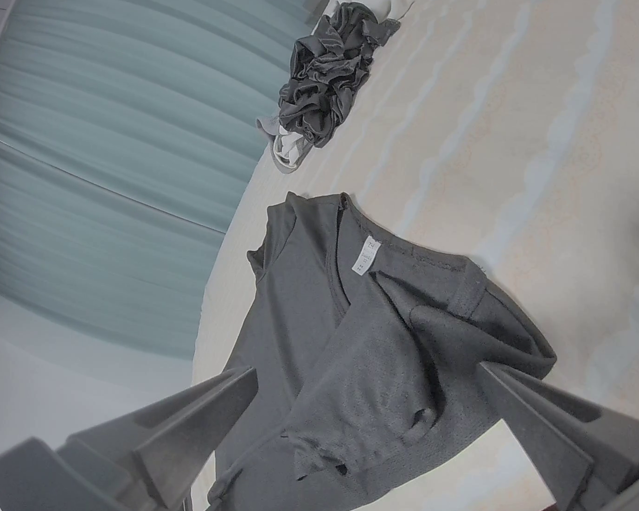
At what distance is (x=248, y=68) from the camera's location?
1.24m

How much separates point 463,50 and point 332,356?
30.5 cm

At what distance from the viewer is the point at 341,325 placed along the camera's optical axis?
7.15 inches

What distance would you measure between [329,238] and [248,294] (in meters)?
0.30

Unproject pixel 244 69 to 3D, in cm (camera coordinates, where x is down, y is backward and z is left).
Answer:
(-113.2, -123.8, 50.5)

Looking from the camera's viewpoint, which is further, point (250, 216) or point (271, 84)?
point (271, 84)

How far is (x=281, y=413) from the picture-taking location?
24.0 cm

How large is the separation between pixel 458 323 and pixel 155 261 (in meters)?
2.15

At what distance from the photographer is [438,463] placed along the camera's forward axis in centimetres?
8.8

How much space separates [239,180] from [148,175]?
0.64m

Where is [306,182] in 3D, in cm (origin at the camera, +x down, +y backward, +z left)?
(-12.3, -40.0, 2.3)

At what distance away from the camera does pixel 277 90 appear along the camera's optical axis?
4.437 feet

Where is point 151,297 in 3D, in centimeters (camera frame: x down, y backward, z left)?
(36.6, -189.3, 147.0)

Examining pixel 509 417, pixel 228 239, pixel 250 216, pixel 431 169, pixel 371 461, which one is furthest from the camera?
pixel 228 239

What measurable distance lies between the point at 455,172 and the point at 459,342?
0.11 metres

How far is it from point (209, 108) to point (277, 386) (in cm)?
162.9

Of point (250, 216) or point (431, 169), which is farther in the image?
point (250, 216)

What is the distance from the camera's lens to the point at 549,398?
44mm

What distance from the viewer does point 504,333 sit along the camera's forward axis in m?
0.09

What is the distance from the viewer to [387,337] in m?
0.14

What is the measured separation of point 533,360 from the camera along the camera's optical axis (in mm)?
71

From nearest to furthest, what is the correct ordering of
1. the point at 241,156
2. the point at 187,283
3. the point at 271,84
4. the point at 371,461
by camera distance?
the point at 371,461 < the point at 271,84 < the point at 241,156 < the point at 187,283

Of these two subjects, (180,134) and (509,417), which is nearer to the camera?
(509,417)
